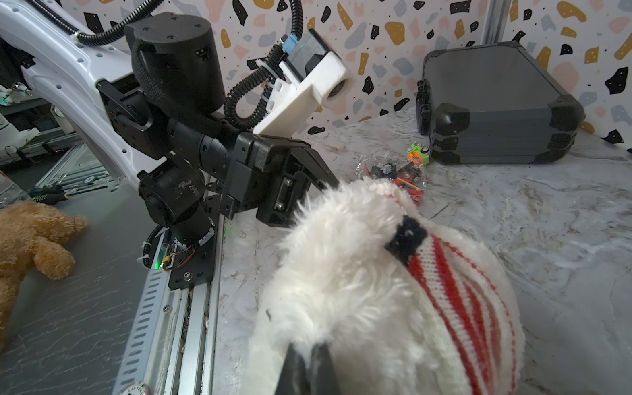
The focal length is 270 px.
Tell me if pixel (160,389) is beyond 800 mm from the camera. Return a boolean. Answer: false
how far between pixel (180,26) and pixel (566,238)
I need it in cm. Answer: roughly 51.6 cm
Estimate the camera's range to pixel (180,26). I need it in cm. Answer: roughly 20.8 cm
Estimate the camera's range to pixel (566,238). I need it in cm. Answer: roughly 38.7 cm
